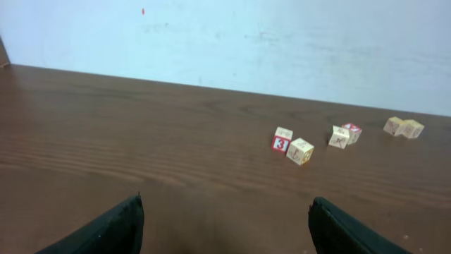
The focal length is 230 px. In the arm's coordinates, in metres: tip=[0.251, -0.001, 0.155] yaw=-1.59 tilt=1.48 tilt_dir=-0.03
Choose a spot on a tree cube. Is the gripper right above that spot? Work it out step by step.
Tree cube: at (299, 152)
Where the gripper would land: below the image
Gap right in the image ~ 0.140 m
Gap up in the image ~ 0.240 m
Image right, in the arm's axes = (cos(yaw), sin(yaw)) = (cos(-1.59), sin(-1.59)) = (-0.019, -1.000)
Image up, in the arm's axes = (-sin(yaw), cos(yaw)) = (1.000, -0.019)
Move = gap right * image right + gap up * image up = 0.140 * (-0.019, -1.000) + 0.240 * (1.000, -0.019) = (0.237, -0.145) m
New position = tip + move = (0.251, -0.001) + (0.237, -0.145) = (0.488, -0.146) m
Distance to move = sqrt(0.237**2 + (-0.145)**2) = 0.278 m
Lined up (within 0.02 m)? 0.278 >= 0.02, so no
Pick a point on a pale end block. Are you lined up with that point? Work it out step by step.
Pale end block: at (339, 138)
Where the gripper would land: below the image
Gap right in the image ~ 0.232 m
Gap up in the image ~ 0.296 m
Image right, in the arm's axes = (cos(yaw), sin(yaw)) = (cos(-1.59), sin(-1.59)) = (-0.019, -1.000)
Image up, in the arm's axes = (-sin(yaw), cos(yaw)) = (1.000, -0.019)
Move = gap right * image right + gap up * image up = 0.232 * (-0.019, -1.000) + 0.296 * (1.000, -0.019) = (0.292, -0.238) m
New position = tip + move = (0.251, -0.001) + (0.292, -0.238) = (0.543, -0.239) m
Distance to move = sqrt(0.292**2 + (-0.238)**2) = 0.377 m
Lined up (within 0.02 m)? 0.377 >= 0.02, so no
